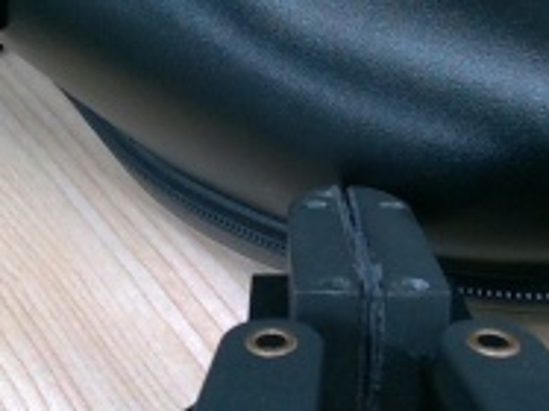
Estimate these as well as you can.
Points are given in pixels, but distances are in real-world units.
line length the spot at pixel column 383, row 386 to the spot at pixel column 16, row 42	0.117 m.
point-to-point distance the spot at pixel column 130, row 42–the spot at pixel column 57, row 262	0.075 m.
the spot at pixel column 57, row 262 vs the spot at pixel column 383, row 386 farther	The spot at pixel column 57, row 262.
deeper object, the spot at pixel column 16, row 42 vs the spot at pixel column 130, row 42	The spot at pixel column 16, row 42.
